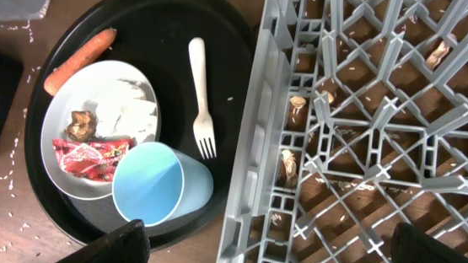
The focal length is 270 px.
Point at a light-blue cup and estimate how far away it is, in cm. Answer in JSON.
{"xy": [162, 181], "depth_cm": 31.4}
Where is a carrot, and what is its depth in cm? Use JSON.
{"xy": [85, 56], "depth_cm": 38.8}
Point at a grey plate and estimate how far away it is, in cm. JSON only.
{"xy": [83, 85], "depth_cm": 38.8}
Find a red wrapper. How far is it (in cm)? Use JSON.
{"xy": [88, 160], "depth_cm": 36.4}
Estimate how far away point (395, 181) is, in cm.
26.3
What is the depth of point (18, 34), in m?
0.468
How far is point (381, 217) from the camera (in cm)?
27.1
